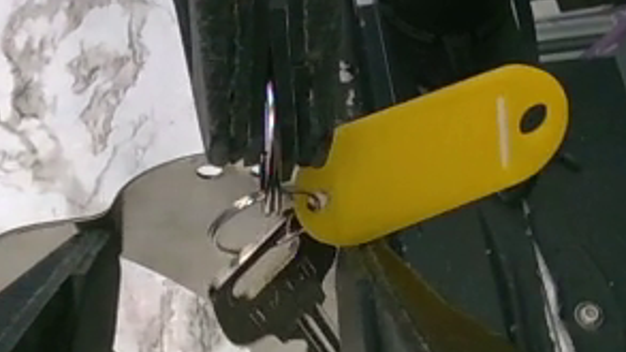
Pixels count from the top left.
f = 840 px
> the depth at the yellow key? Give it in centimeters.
13.4 centimetres, roughly.
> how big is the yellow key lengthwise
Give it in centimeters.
Estimated 4.8 centimetres.
